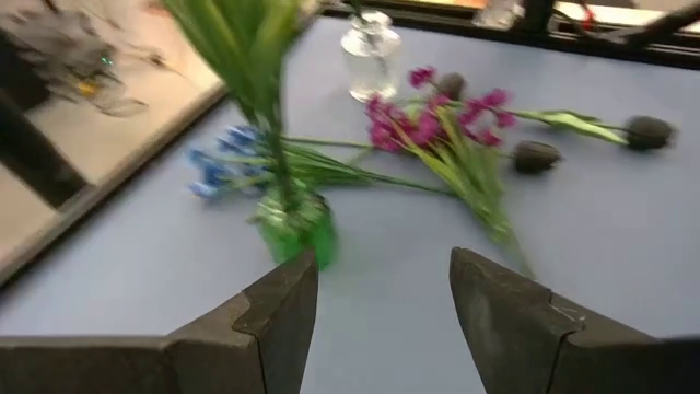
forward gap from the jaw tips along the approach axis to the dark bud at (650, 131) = 27.9 centimeters
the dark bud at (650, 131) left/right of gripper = right
